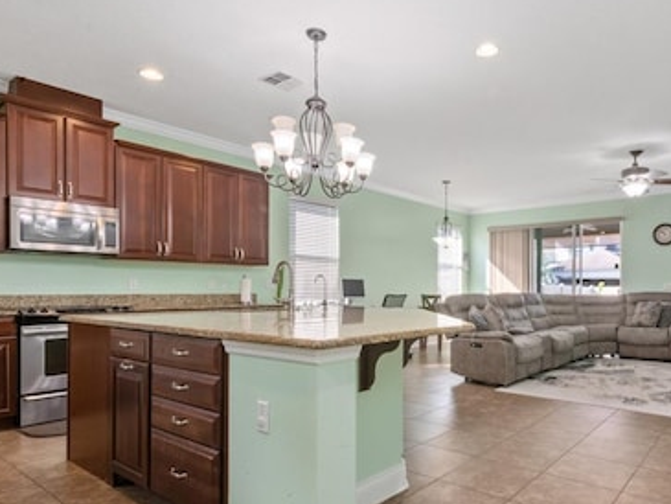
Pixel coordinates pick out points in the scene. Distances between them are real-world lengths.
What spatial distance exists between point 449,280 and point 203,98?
19.7ft

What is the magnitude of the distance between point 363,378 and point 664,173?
6.25m

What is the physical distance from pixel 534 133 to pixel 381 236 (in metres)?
3.30

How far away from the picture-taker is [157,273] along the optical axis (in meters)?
5.30

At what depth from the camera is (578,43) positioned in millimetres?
2948

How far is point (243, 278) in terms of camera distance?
19.2ft

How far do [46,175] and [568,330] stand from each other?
19.5 feet

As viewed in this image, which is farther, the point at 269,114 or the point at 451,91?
the point at 269,114

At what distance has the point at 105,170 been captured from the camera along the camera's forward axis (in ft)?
15.4

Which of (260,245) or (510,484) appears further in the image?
(260,245)

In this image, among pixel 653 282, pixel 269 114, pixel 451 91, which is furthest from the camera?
pixel 653 282

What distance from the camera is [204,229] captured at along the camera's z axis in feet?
17.4

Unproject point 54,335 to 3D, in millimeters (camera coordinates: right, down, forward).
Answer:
(-2129, 679, 4221)

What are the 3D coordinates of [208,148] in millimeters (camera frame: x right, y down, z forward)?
(-1315, -1134, 5738)

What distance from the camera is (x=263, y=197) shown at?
5.83 m

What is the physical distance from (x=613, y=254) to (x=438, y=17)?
6.67 m

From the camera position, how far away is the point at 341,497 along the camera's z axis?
1725 mm

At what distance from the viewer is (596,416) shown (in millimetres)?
3482

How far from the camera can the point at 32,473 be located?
3.10 m

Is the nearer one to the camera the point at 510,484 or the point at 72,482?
the point at 510,484

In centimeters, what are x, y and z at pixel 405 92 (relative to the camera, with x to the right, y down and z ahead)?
(62, -132, 399)

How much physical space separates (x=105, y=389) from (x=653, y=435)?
355 cm

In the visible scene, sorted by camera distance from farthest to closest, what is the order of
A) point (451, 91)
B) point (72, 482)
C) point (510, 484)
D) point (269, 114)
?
1. point (269, 114)
2. point (451, 91)
3. point (72, 482)
4. point (510, 484)
